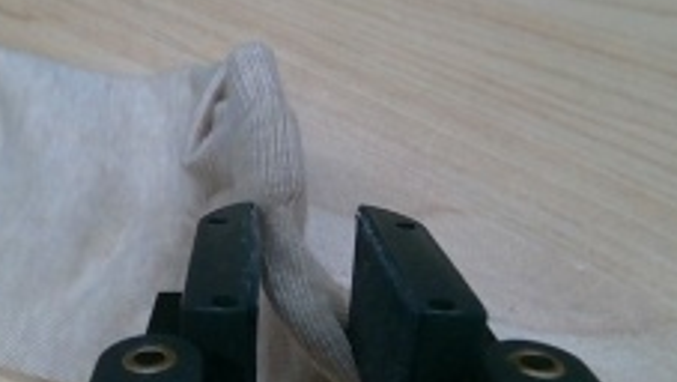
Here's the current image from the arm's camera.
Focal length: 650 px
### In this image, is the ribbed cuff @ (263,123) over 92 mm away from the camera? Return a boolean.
true

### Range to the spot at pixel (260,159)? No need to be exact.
about 119 mm

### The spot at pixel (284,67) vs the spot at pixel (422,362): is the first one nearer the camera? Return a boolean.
false

